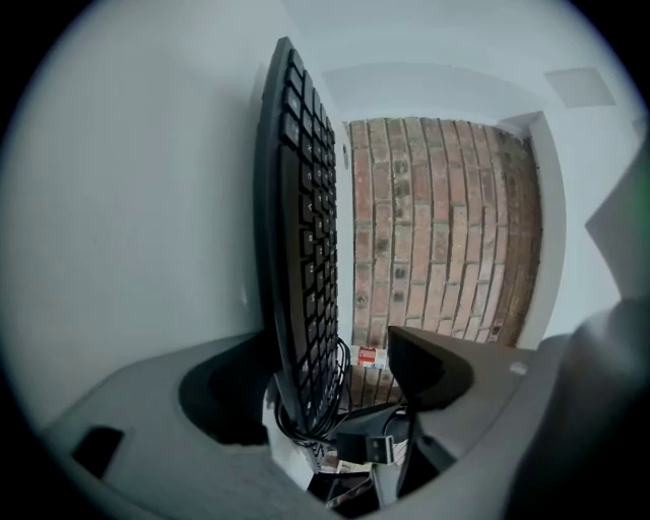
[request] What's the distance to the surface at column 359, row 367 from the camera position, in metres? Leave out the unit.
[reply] 0.587
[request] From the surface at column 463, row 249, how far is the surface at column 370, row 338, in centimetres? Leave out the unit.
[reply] 47.1
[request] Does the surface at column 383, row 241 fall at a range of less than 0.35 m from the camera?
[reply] No
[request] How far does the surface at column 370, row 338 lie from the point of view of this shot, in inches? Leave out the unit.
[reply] 21.7
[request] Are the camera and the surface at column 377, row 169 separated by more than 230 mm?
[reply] Yes
